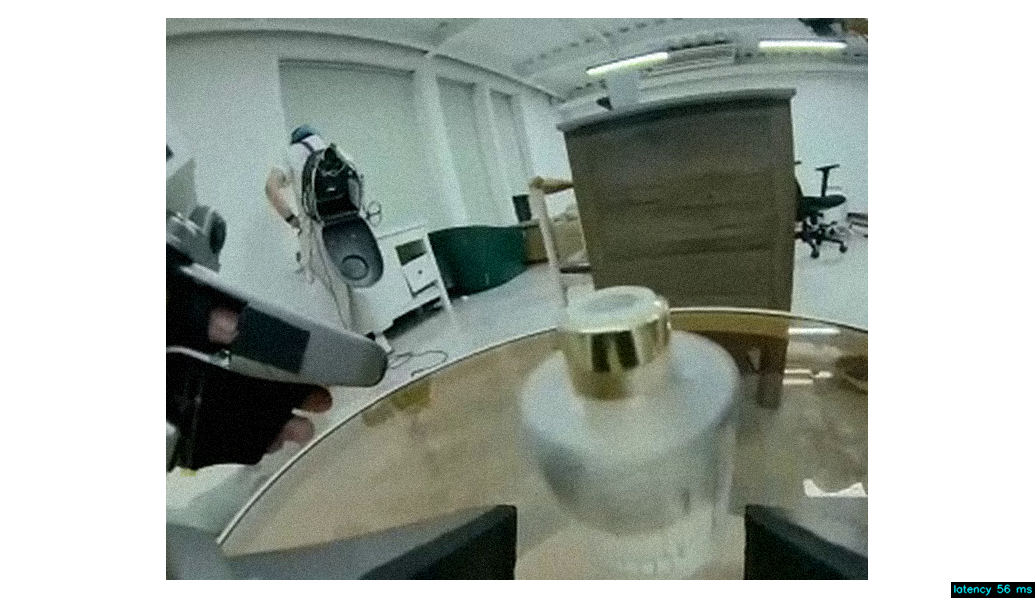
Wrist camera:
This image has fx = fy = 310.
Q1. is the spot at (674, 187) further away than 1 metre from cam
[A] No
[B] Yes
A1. A

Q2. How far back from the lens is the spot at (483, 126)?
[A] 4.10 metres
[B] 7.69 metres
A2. A

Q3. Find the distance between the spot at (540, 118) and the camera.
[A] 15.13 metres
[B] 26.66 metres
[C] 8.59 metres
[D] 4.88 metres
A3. D

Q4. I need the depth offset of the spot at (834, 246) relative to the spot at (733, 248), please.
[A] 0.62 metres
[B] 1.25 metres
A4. B

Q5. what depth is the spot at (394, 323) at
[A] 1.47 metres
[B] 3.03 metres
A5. B

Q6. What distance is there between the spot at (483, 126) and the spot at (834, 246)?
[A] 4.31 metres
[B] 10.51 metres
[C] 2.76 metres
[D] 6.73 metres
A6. A

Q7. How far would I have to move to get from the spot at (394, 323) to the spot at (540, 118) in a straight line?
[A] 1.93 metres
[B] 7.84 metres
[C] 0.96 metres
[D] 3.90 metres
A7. D

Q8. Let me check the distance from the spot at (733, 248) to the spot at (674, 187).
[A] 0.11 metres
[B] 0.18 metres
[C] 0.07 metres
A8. B

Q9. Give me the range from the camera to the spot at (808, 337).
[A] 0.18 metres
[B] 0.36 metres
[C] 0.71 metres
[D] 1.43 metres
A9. A

